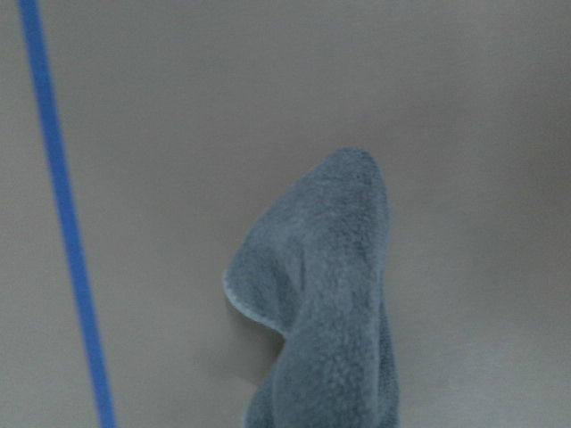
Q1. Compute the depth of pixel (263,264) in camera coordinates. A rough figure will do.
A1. 18 centimetres

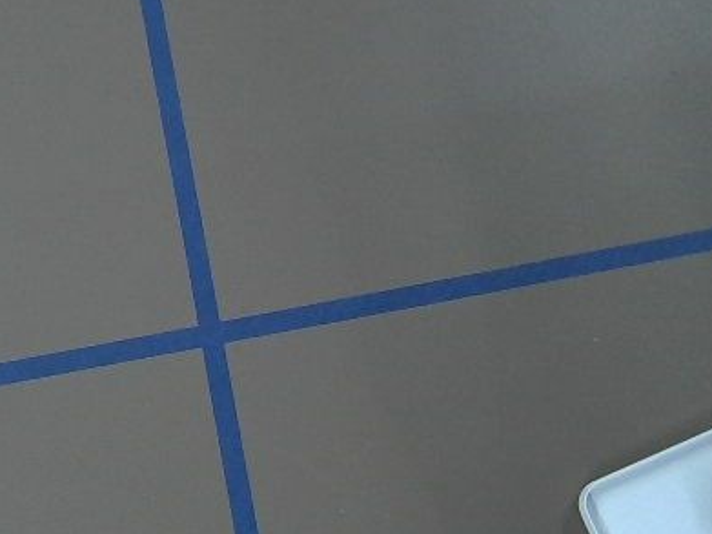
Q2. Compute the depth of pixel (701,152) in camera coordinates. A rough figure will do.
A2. 42 centimetres

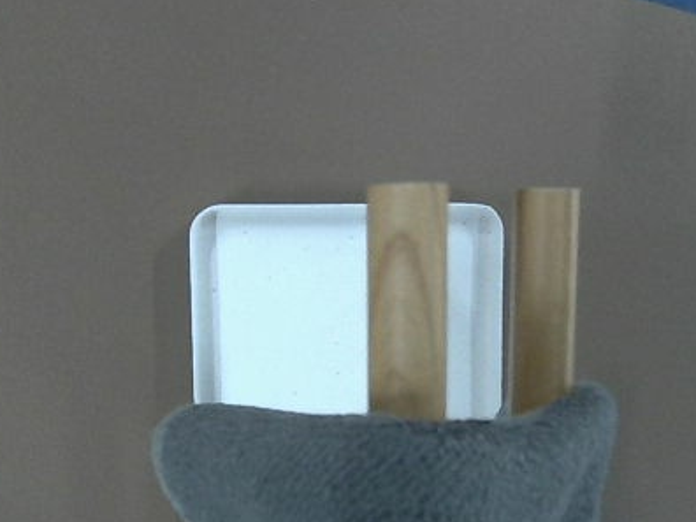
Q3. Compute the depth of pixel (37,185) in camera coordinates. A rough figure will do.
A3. 28 centimetres

